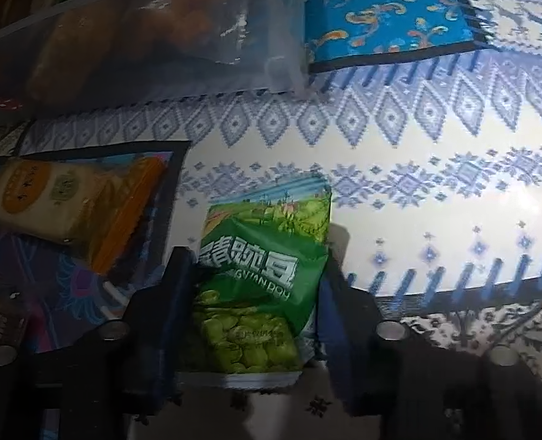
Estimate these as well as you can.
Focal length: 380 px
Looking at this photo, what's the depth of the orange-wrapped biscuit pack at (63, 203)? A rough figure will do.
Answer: 14 centimeters
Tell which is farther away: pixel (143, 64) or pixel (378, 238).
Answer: Pixel (143, 64)
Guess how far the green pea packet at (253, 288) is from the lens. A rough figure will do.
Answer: 10 centimeters
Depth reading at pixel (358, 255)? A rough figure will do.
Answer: 13 centimeters
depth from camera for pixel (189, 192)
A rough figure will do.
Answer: 15 centimeters
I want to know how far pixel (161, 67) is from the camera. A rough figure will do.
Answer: 16 centimeters
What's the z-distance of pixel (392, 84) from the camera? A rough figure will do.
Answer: 16 centimeters
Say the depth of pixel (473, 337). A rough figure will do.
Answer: 10 centimeters
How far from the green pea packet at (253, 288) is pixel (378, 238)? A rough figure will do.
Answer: 5 centimeters
